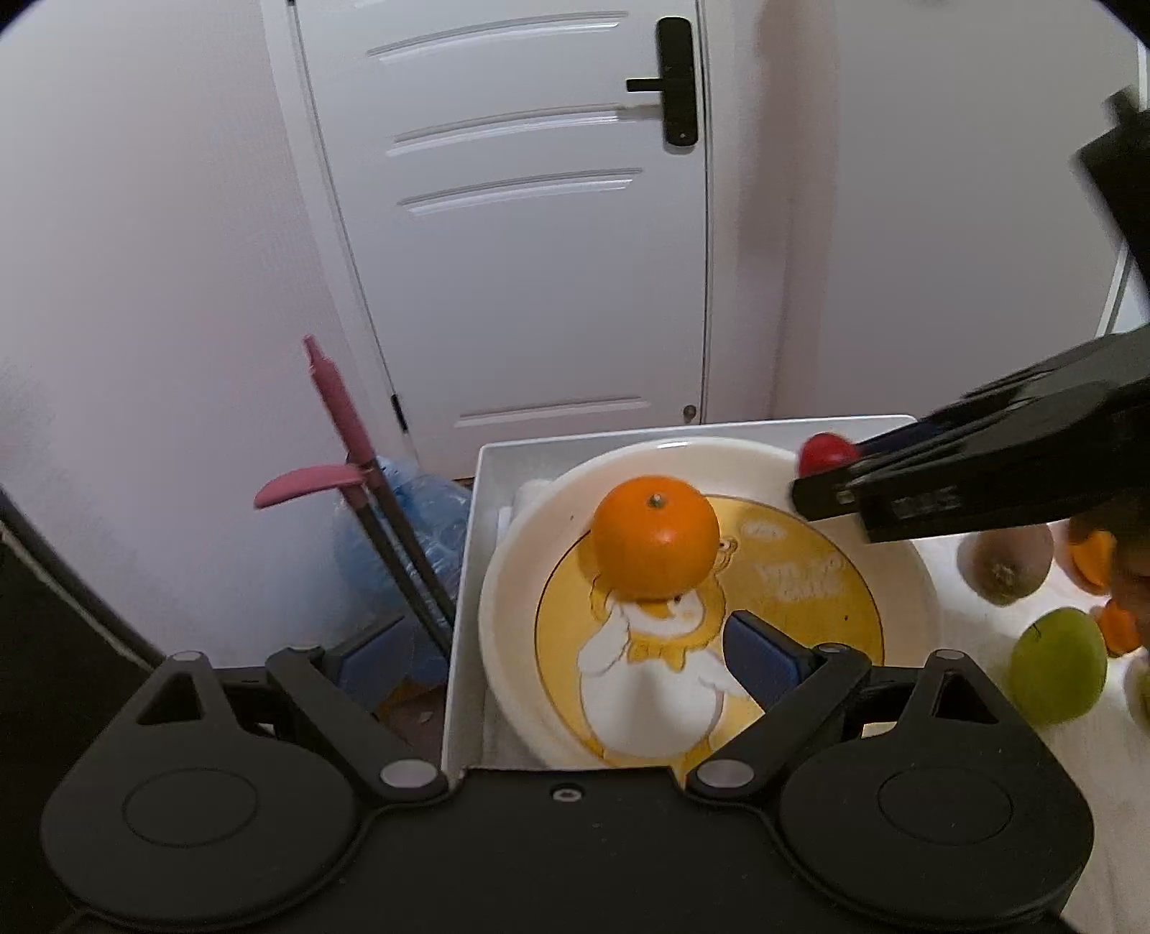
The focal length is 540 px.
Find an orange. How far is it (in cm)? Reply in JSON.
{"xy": [656, 536], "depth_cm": 22.4}
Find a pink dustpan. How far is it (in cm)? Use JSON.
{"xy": [314, 483], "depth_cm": 41.1}
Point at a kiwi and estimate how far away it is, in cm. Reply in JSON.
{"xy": [1007, 565], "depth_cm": 20.8}
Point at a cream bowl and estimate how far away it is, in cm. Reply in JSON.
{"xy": [504, 575], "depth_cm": 23.0}
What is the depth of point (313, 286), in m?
0.966
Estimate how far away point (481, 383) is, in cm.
126.8
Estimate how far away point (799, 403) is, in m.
1.152
